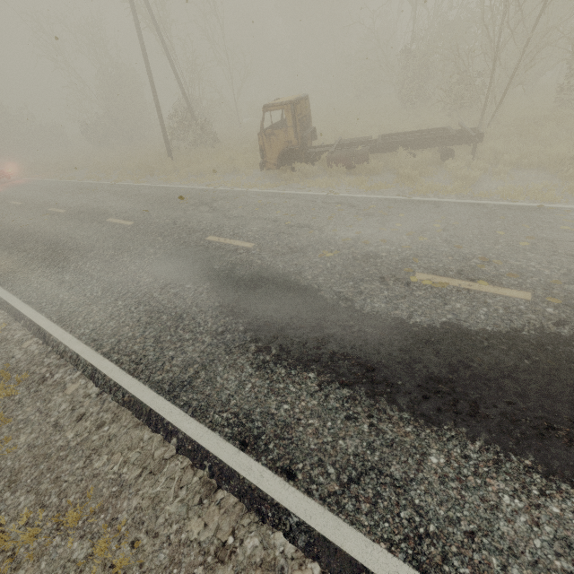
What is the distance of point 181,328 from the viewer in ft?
15.4

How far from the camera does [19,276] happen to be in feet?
24.5

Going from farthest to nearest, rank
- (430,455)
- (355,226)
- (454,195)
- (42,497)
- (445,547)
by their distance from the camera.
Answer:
(454,195)
(355,226)
(42,497)
(430,455)
(445,547)

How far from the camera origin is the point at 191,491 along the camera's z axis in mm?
2924

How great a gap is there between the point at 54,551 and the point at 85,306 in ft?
13.6

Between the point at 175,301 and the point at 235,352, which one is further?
the point at 175,301

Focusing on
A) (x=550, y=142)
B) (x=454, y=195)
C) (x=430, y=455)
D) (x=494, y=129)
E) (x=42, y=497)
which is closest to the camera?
(x=430, y=455)

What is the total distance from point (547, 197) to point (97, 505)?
9518mm

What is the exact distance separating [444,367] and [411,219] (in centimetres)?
408

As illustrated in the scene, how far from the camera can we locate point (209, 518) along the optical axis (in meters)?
2.71

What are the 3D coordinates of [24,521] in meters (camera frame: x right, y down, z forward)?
(-2.70, 2.42, 2.96)

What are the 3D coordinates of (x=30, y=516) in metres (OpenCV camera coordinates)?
(-2.69, 2.40, 3.00)

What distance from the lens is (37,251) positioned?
8602 mm

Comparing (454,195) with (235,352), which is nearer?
(235,352)

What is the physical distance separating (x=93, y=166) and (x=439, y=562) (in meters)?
25.8

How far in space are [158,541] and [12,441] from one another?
2665 mm

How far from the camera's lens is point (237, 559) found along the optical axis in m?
2.46

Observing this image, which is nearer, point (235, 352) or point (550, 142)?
point (235, 352)

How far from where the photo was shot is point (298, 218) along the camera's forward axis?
7426 millimetres

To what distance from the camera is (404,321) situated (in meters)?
3.97
